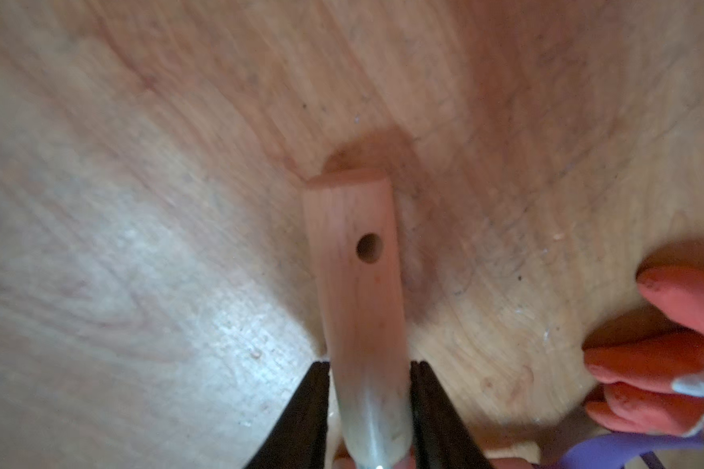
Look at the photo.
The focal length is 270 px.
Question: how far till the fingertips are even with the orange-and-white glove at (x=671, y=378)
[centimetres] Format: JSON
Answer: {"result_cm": 1.1}

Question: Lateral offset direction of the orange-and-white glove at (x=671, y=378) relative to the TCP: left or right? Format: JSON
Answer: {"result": "right"}

